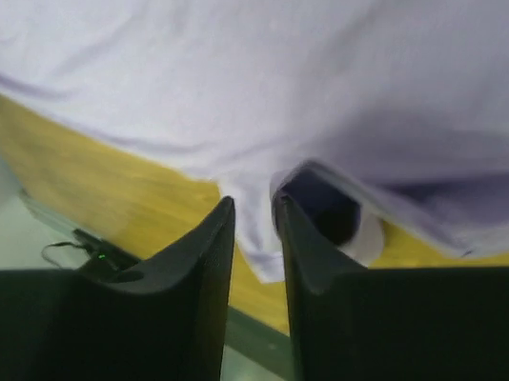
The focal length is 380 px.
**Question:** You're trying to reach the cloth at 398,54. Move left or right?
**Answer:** Right

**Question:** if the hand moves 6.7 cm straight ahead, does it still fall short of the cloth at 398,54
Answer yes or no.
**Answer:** No

